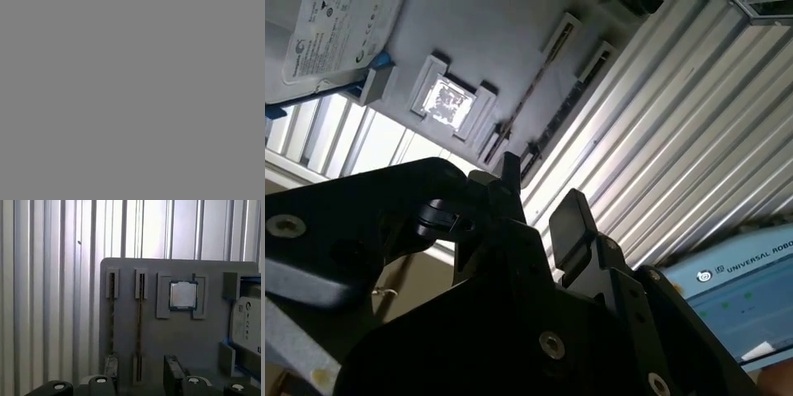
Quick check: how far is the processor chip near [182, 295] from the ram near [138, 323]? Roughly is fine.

0.07 m

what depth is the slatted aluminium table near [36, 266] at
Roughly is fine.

0.32 m

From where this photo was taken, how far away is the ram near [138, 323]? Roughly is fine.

0.32 m

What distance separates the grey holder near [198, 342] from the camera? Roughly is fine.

0.33 m

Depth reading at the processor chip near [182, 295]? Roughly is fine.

0.31 m

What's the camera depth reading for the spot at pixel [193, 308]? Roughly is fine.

0.32 m

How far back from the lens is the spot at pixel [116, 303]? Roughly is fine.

0.32 m

